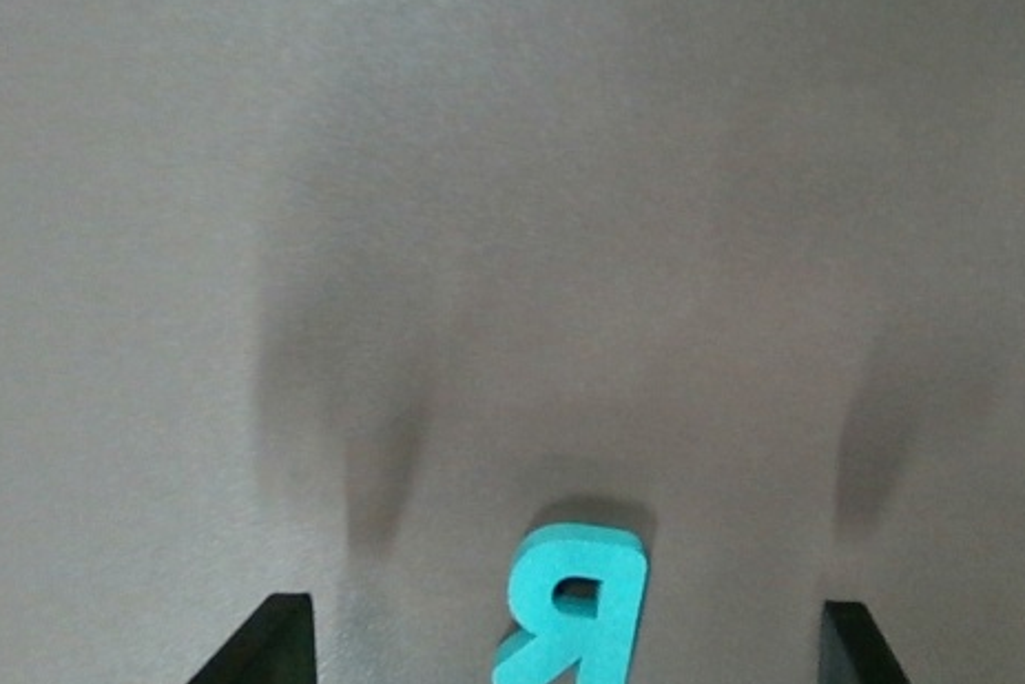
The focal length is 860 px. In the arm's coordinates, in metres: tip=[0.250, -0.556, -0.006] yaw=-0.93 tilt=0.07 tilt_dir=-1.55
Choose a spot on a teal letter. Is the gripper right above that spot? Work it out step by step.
Teal letter: at (587, 631)
Where the gripper would land: (568, 643)
Offset right in the picture ≈ 0.004 m
Offset up in the picture ≈ 0.004 m
Picture right, in the arm's axes = (cos(yaw), sin(yaw)) = (cos(-0.93), sin(-0.93)) = (0.598, -0.802)
Picture up, in the arm's axes = (-sin(yaw), cos(yaw)) = (0.802, 0.598)
Move = offset right × picture right + offset up × picture up = 0.004 × (0.598, -0.802) + 0.004 × (0.802, 0.598) = (0.006, -0.001) m
Goal = tip + move = (0.250, -0.556) + (0.006, -0.001) = (0.256, -0.557) m
Distance to move = √(0.006² + (-0.001)²) = 0.006 m
Lined up (within 0.02 m)? 0.006 < 0.02, so yes
